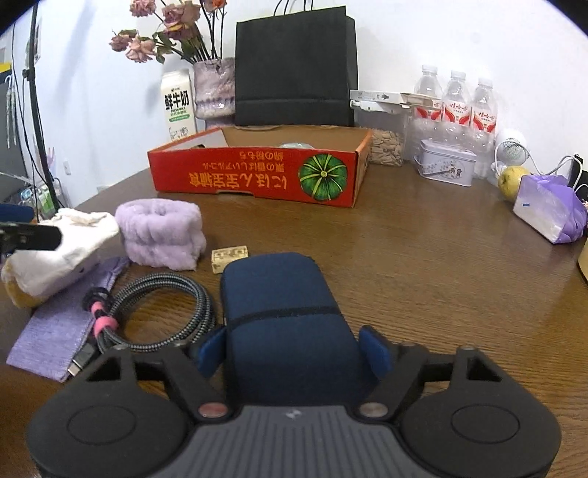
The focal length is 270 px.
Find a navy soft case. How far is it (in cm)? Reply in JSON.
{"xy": [293, 349], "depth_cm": 11.6}
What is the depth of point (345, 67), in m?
0.392
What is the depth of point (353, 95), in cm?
43.8
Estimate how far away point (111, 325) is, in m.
0.156
